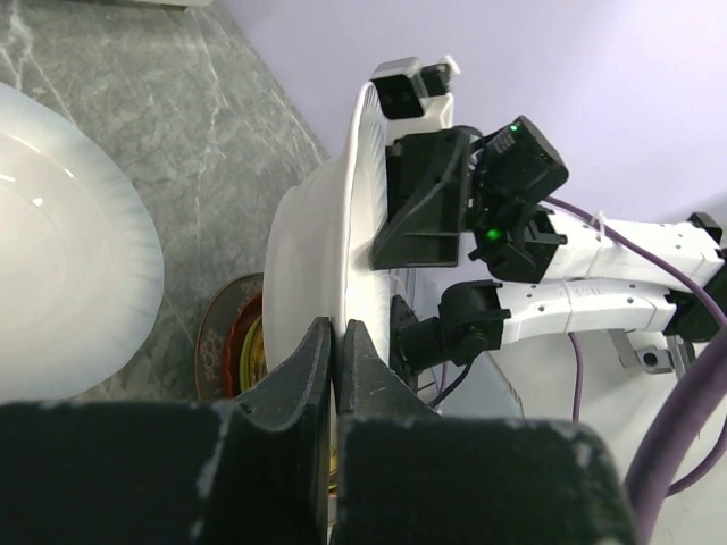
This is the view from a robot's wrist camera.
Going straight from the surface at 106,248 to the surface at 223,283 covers 12 centimetres.
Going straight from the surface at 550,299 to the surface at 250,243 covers 35 centimetres.
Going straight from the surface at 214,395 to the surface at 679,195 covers 78 centimetres.
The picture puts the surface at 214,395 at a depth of 29 centimetres.
